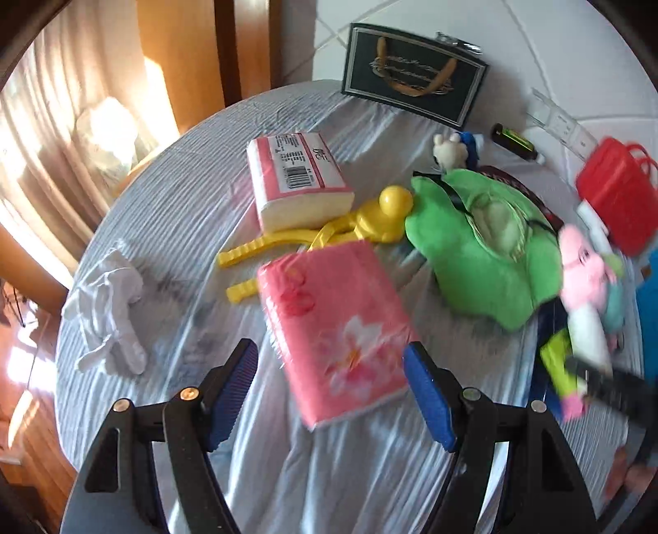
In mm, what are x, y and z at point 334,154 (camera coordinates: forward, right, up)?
(316, 9, 169)

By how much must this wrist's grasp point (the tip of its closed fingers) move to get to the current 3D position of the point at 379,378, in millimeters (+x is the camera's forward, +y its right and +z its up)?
(9, 31, -25)

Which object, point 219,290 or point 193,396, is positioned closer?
point 193,396

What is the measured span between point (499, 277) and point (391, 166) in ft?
0.648

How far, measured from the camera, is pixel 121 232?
0.235 meters

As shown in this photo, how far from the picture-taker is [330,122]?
0.363 metres

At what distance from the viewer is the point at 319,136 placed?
0.257m

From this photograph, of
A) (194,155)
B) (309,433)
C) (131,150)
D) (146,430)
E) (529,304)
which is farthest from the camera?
(131,150)

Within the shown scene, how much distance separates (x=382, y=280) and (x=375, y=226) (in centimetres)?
7.7

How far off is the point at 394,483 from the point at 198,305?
0.223m

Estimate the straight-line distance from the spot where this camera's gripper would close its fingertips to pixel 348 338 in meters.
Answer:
0.022

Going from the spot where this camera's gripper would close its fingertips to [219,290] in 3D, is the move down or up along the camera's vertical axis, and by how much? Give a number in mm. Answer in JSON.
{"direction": "up", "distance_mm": 24}

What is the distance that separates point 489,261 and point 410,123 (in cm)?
33.3

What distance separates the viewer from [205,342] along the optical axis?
0.616 feet

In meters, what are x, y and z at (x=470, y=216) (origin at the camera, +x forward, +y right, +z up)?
(0.214, 0.139, 0.060)

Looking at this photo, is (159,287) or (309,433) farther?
(159,287)

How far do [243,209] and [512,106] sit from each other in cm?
64.3

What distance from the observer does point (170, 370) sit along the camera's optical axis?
0.566ft

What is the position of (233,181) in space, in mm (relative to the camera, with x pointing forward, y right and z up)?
(281, -117, 120)

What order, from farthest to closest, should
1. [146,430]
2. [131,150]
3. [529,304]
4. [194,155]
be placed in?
[131,150] > [194,155] > [529,304] > [146,430]

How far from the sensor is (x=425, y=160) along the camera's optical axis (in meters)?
0.319

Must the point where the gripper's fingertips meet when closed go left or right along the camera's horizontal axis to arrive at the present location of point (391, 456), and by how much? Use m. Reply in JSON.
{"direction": "right", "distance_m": 0.049}

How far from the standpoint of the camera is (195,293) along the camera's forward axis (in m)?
0.208

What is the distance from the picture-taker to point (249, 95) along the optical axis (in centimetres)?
50.3

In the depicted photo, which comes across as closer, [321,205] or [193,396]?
[193,396]

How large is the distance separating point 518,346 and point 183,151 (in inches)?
20.44

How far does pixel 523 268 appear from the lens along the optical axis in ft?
0.690
